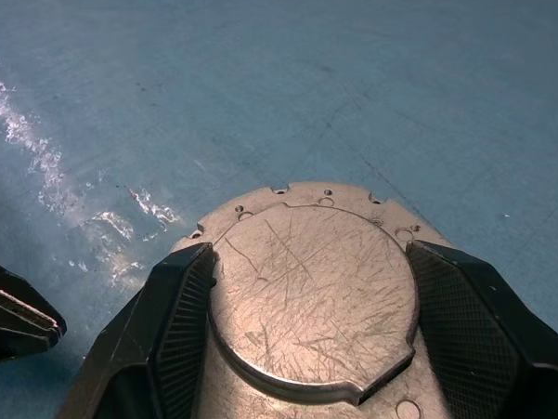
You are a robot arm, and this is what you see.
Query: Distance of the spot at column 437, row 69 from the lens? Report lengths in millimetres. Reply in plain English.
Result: The camera sees the spot at column 437, row 69 at a depth of 246 mm.
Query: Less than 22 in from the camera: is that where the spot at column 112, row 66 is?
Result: yes
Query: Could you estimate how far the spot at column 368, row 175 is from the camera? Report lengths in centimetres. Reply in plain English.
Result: In camera coordinates, the spot at column 368, row 175 has a depth of 18.6 cm.
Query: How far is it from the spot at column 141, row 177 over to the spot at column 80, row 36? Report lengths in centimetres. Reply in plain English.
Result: The spot at column 141, row 177 and the spot at column 80, row 36 are 16.5 cm apart.
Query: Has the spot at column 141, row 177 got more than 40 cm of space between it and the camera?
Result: no
